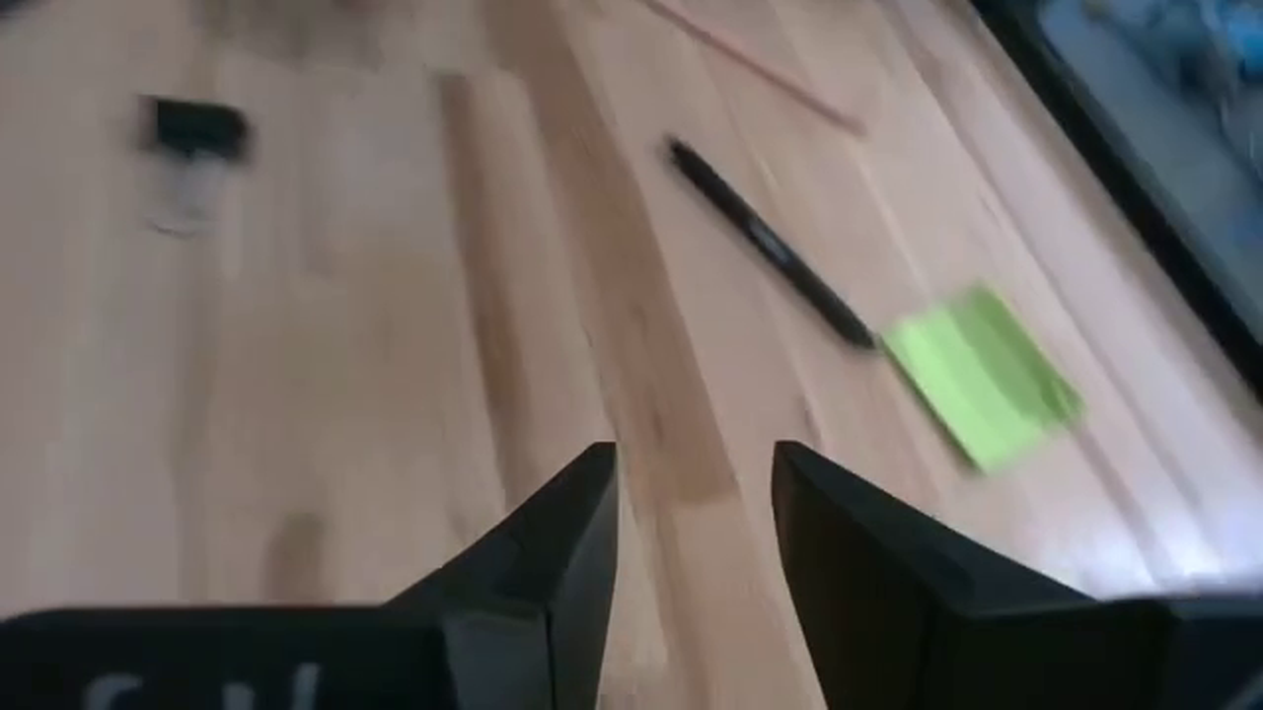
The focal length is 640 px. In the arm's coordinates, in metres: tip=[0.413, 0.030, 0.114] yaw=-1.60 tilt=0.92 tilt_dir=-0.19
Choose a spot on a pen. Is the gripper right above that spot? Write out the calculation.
Pen: at (768, 249)
Spot straight below the gripper: (600, 595)
Gap right in the image ≈ 0.073 m
Gap up in the image ≈ 0.157 m
Image right, in the arm's axes = (cos(yaw), sin(yaw)) = (cos(-1.60), sin(-1.60)) = (-0.029, -1.000)
Image up, in the arm's axes = (-sin(yaw), cos(yaw)) = (1.000, -0.029)
Move = gap right × image right + gap up × image up = 0.073 × (-0.029, -1.000) + 0.157 × (1.000, -0.029) = (0.155, -0.078) m
Goal = tip + move = (0.413, 0.030) + (0.155, -0.078) = (0.568, -0.048) m
Distance to move = √(0.155² + (-0.078)²) = 0.174 m
Lined up (within 0.02 m)? 0.174 ≥ 0.02, so no
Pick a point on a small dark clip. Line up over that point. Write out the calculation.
Small dark clip: at (198, 129)
Spot straight below the gripper: (600, 595)
Gap right in the image ≈ -0.166 m
Gap up in the image ≈ 0.159 m
Image right, in the arm's axes = (cos(yaw), sin(yaw)) = (cos(-1.60), sin(-1.60)) = (-0.029, -1.000)
Image up, in the arm's axes = (-sin(yaw), cos(yaw)) = (1.000, -0.029)
Move = gap right × image right + gap up × image up = -0.166 × (-0.029, -1.000) + 0.159 × (1.000, -0.029) = (0.164, 0.161) m
Goal = tip + move = (0.413, 0.030) + (0.164, 0.161) = (0.577, 0.191) m
Distance to move = √(0.164² + 0.161²) = 0.230 m
Lined up before moving (within 0.02 m)? 0.230 ≥ 0.02, so no
